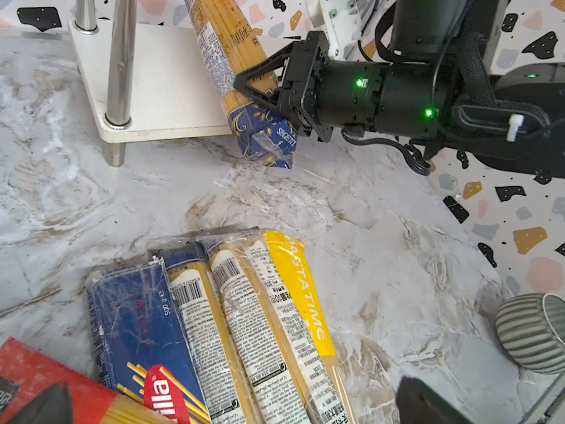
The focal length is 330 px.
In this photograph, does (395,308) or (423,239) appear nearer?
(395,308)

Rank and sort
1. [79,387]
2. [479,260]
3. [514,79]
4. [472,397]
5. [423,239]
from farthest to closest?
1. [479,260]
2. [423,239]
3. [472,397]
4. [514,79]
5. [79,387]

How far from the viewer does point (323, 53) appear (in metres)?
0.307

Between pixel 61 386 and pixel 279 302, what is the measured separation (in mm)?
269

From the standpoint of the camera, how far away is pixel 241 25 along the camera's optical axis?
1.258 feet

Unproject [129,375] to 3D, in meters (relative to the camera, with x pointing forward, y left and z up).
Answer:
(0.262, 0.130, -0.130)

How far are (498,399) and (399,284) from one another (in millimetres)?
181

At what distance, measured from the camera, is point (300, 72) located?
0.977 ft

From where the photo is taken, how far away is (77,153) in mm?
375

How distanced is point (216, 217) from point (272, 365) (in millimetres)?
190

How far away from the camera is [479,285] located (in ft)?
1.968

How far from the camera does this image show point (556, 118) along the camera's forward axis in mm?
235

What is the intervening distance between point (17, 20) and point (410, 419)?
644mm

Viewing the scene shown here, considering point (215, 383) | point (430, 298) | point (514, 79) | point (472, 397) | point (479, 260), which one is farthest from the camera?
point (479, 260)

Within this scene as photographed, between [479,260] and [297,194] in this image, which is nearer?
[297,194]

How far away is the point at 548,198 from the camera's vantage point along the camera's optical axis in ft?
2.108

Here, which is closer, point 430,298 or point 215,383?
point 215,383

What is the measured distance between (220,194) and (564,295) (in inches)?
24.49

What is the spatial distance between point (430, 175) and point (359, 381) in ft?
1.686

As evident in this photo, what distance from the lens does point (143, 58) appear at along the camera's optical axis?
16.55 inches

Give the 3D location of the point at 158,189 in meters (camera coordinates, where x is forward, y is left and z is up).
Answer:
(0.402, 0.159, 0.026)

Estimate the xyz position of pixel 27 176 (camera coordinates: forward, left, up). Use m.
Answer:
(0.330, 0.285, 0.037)

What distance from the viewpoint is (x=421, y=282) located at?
0.537m
